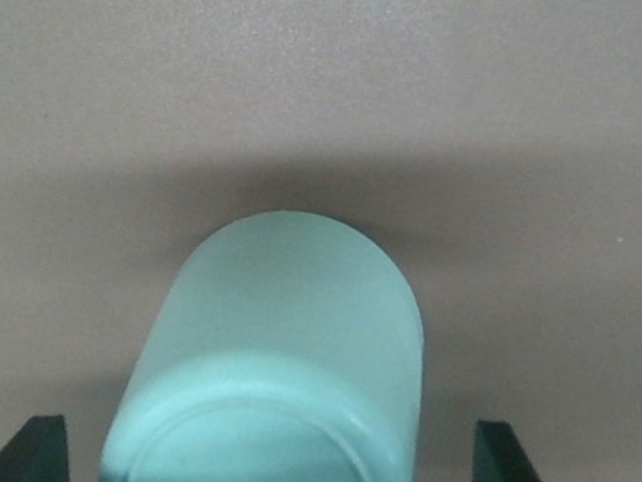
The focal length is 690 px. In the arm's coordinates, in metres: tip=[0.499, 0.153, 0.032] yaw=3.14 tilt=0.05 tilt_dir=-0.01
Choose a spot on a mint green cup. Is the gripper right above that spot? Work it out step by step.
Mint green cup: at (266, 418)
Where the gripper would land: (278, 438)
Gap right in the picture: about 0.004 m
Gap up in the picture: about 0.027 m
Picture right, in the arm's axes = (cos(yaw), sin(yaw)) = (cos(3.14), sin(3.14)) = (-1.000, 0.002)
Picture up, in the arm's axes = (-sin(yaw), cos(yaw)) = (-0.002, -1.000)
Move = gap right * picture right + gap up * picture up = 0.004 * (-1.000, 0.002) + 0.027 * (-0.002, -1.000) = (-0.004, -0.027) m
New position = tip + move = (0.499, 0.153) + (-0.004, -0.027) = (0.495, 0.126) m
Distance to move = sqrt((-0.004)^2 + (-0.027)^2) = 0.027 m
Lined up (within 0.02 m)? 0.027 >= 0.02, so no
